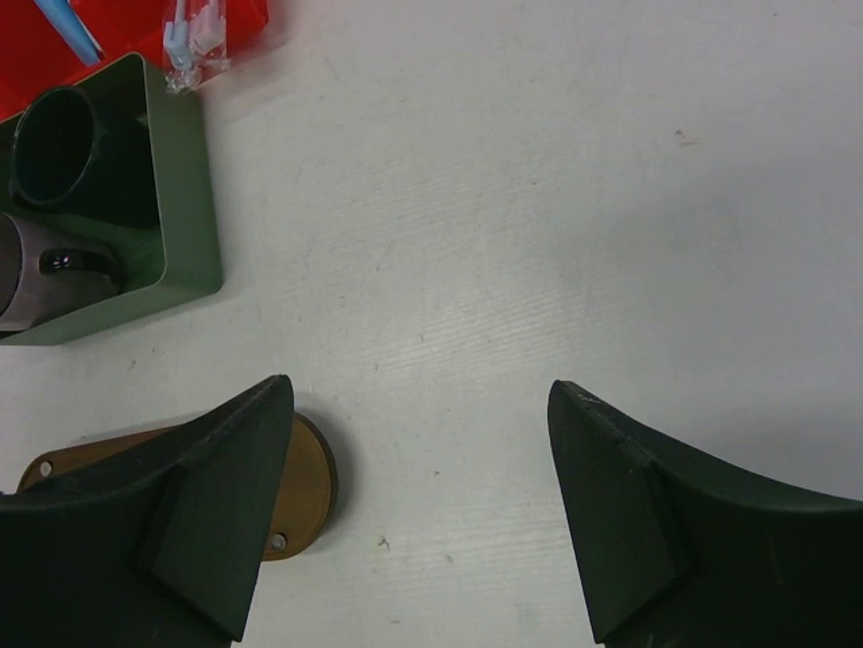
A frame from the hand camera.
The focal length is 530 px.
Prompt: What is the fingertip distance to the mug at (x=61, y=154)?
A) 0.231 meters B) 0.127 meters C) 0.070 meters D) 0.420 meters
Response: D) 0.420 meters

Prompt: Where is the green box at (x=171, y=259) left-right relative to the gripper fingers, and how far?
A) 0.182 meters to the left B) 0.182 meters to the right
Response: A) 0.182 meters to the left

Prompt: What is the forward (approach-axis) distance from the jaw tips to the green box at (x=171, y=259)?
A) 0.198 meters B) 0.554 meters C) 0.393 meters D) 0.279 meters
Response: A) 0.198 meters

